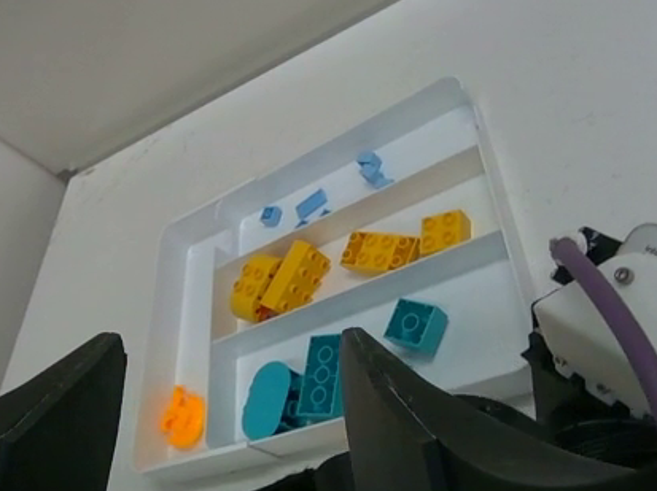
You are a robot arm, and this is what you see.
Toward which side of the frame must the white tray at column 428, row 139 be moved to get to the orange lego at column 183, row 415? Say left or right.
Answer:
Left.
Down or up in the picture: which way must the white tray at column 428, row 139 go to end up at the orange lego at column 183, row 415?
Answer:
Down.
